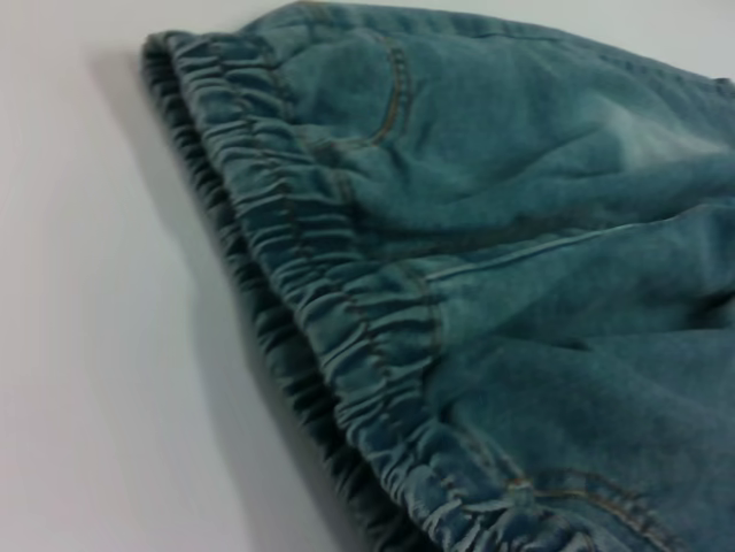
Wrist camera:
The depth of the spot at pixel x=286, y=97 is 26.1 centimetres.
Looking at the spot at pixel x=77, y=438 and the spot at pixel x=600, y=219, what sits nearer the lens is the spot at pixel x=77, y=438.
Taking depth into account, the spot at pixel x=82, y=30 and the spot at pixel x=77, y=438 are 15.3 centimetres apart.
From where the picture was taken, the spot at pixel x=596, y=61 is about 44.1 centimetres away.
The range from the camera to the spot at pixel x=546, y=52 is 41.5 centimetres.
